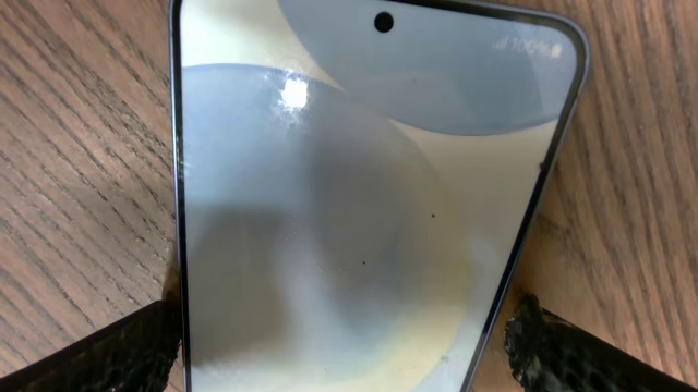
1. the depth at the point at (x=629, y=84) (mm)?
75
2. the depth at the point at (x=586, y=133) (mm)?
79
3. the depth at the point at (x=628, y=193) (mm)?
84
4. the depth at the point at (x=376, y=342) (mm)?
98
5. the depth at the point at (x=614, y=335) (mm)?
99
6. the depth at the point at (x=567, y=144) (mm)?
80
